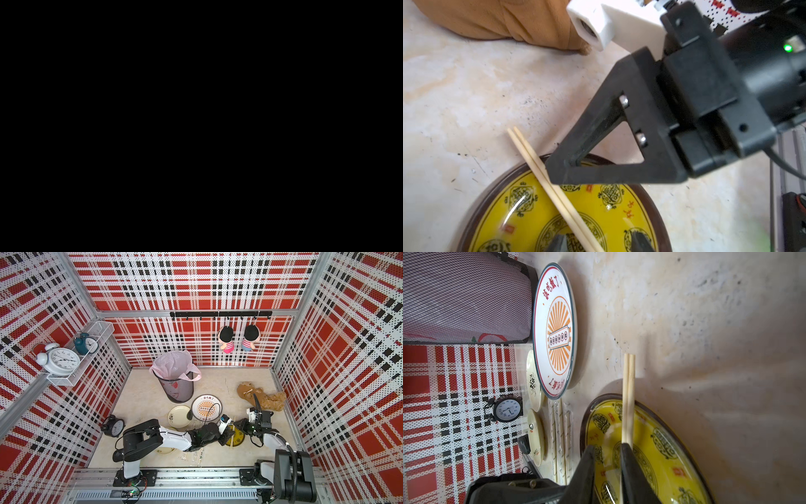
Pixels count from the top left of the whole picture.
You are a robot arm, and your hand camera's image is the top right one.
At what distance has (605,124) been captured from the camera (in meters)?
0.116

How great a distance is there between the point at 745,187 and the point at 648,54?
0.233 m

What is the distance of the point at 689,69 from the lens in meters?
0.081

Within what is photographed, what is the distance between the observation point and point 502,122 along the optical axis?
0.189 meters

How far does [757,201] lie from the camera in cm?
23.2

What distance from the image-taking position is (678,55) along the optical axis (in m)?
0.083

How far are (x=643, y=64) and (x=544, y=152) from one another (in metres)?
0.129

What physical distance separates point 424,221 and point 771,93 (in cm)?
21.5

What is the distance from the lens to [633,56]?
0.102m

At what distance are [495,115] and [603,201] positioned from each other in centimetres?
13.6

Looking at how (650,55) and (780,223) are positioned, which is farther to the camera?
(780,223)

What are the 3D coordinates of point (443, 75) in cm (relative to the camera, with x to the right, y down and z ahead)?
(-17.4, -5.0, 20.0)

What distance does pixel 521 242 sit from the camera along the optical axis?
13.1cm

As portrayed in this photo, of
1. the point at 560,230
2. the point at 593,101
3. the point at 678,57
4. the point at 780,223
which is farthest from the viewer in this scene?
the point at 780,223

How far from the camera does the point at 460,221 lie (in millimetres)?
130

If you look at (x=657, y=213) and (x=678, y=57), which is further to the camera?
(x=657, y=213)

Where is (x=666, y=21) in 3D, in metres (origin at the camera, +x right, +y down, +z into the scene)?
(0.027, -0.043, 0.087)
